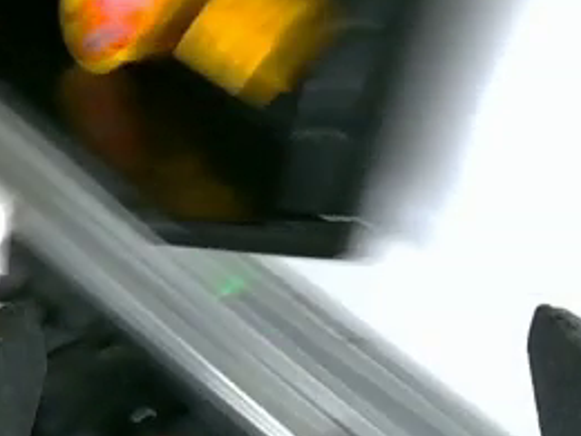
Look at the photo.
[request] Any idea how far pixel (63, 354) is from pixel (470, 390)?
A) 47 inches
B) 26 inches
C) 15 inches
D) 8 inches
[reply] D
[request] How much distance separates the camera from pixel (63, 354)?
A) 8 inches
B) 17 inches
[reply] B
[request] Depth-wise, pixel (260, 423) or pixel (112, 209): which comes first?
A) pixel (112, 209)
B) pixel (260, 423)
[reply] A
[request] Work out how far pixel (430, 130) is from the camera's viewpoint.
A) 59 inches
B) 34 inches
C) 11 inches
D) 19 inches
[reply] C
[request] Estimate how far from the lens pixel (570, 356) is.
A) 5 inches
B) 8 inches
C) 3 inches
[reply] A
